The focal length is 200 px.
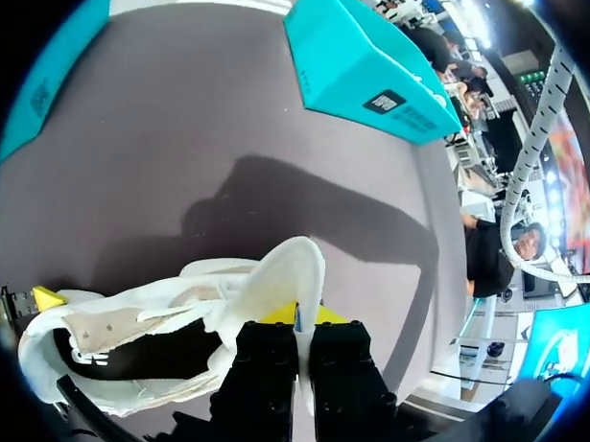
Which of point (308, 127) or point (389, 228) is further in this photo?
point (389, 228)

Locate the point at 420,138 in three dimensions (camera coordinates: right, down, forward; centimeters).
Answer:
(29.4, -20.0, 38.3)

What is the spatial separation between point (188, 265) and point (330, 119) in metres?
0.275

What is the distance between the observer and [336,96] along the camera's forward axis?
23.5 centimetres

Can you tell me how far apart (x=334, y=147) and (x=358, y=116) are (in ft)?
0.272

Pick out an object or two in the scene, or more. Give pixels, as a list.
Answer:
- tongue (285, 269)

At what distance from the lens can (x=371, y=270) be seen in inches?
10.90

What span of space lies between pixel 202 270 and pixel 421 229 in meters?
0.410

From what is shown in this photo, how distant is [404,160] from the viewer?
37.4 centimetres

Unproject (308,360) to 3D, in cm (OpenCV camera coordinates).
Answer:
(0.5, 6.1, 7.4)

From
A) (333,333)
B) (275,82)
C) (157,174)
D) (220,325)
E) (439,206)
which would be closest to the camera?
(333,333)

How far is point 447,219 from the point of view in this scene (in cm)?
47.1

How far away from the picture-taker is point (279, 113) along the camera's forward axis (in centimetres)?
24.0

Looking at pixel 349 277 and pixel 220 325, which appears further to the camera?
pixel 349 277

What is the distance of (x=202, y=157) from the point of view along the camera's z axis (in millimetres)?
188

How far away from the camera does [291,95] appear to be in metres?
0.254

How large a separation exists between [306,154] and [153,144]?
18.4 cm

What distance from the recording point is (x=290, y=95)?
0.830ft
